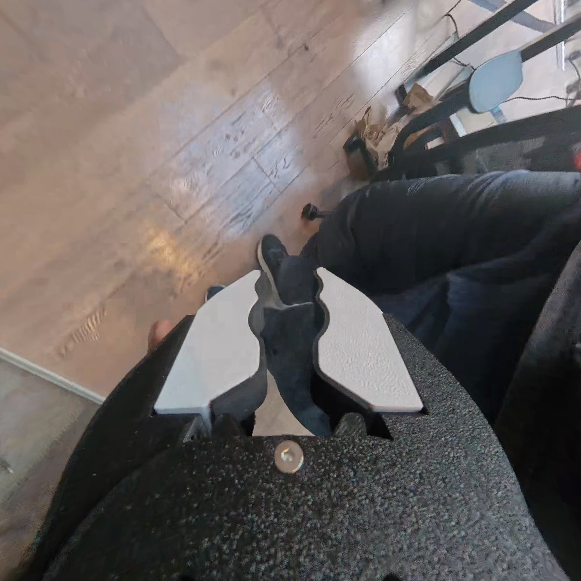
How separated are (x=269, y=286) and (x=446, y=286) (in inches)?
27.03

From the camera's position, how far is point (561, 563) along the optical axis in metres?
0.131

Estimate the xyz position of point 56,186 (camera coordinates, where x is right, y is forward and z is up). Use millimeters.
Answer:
(-653, 681, 290)

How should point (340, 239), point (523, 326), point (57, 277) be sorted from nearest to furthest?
point (523, 326) → point (340, 239) → point (57, 277)

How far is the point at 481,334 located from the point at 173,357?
244mm

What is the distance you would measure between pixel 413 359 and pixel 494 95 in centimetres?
82.3

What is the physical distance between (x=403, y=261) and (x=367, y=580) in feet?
1.278

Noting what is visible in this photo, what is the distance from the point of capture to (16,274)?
66.5 centimetres

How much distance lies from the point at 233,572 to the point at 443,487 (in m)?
0.038

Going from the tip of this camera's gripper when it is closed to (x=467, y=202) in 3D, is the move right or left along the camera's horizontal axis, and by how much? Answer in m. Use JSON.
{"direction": "right", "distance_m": 0.229}

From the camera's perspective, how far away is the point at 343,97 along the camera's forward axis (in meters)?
1.083

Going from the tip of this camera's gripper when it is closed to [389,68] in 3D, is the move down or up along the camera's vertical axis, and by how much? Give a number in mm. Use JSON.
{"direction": "up", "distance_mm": 1068}

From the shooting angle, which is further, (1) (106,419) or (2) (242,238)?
(2) (242,238)

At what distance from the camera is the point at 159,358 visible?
76 millimetres

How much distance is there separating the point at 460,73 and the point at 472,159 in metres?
1.380

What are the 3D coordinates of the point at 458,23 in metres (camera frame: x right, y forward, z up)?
(0.944, 1.371, 1.504)

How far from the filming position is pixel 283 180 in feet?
3.285

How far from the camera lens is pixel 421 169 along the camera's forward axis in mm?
641

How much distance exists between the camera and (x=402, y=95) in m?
1.238

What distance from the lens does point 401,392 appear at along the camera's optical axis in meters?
0.066

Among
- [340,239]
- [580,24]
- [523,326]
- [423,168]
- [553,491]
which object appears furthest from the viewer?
[580,24]

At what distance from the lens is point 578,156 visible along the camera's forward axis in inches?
26.96

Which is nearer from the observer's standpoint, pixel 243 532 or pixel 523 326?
pixel 243 532

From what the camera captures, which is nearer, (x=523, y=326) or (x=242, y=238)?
(x=523, y=326)

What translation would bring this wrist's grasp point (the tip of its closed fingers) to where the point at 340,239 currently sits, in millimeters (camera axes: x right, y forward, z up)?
(95, 315, 86)

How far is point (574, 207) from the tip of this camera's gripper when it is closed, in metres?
0.295

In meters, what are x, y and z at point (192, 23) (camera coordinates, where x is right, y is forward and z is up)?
(-0.316, 0.784, 0.860)
